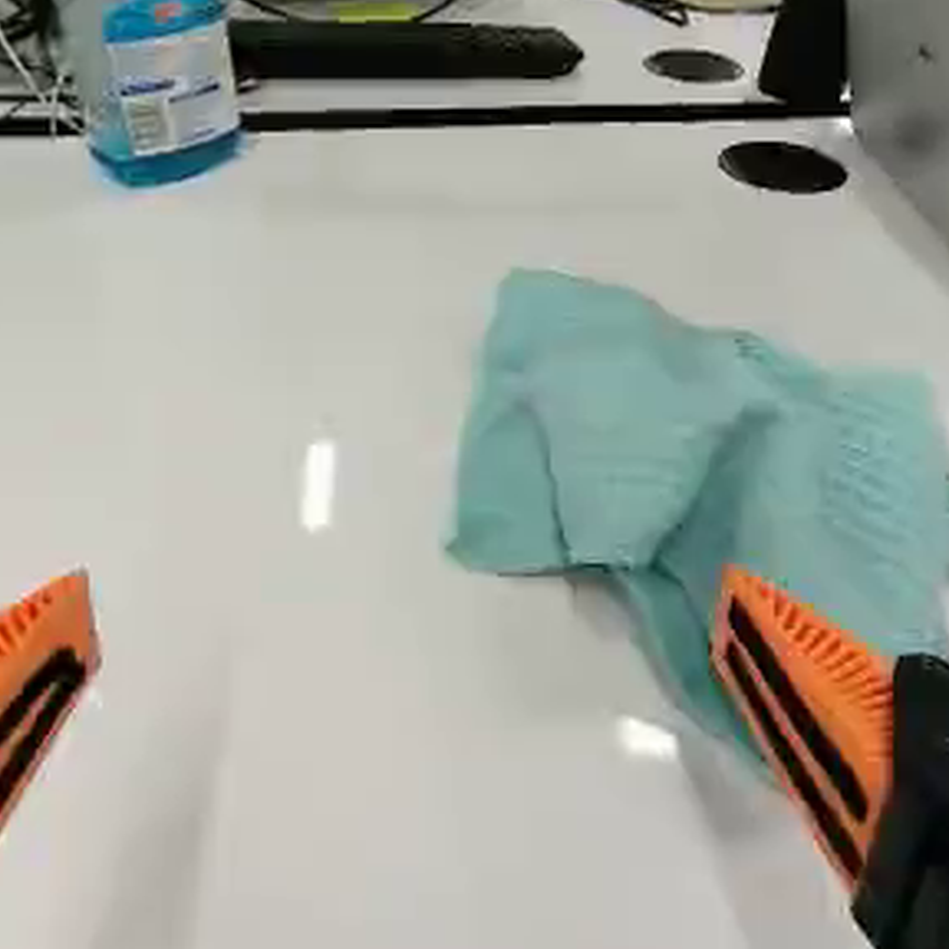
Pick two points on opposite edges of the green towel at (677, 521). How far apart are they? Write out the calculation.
Physical span ≈ 17.1 cm
Opposite edges: (456, 456), (943, 600)
Span in the image = √((943 - 456)² + (600 - 456)²) = 508 px
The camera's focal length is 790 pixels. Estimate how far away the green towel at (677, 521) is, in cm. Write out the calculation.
Depth = focal length × physical span / span in the image = 790 × 17.1 / 508 = 26.6 cm
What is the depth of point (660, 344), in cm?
32.2
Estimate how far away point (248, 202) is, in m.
0.538
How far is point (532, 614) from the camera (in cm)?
28.3
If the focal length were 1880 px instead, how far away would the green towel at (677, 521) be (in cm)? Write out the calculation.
Depth = focal length × physical span / span in the image = 1880 × 17.1 / 508 = 63.3 cm
